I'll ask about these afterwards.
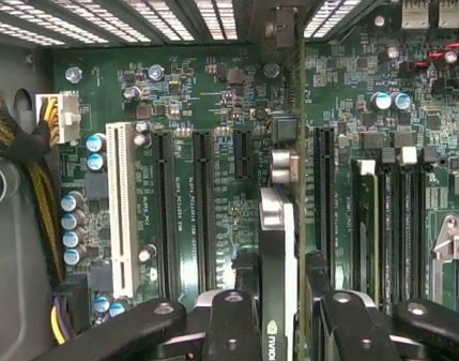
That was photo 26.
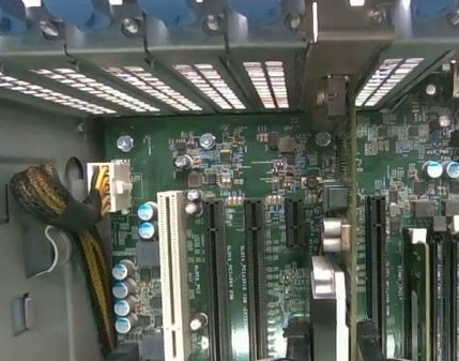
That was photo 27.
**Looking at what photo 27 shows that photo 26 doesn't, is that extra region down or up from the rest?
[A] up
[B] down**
[A]

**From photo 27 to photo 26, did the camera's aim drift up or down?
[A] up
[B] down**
[B]

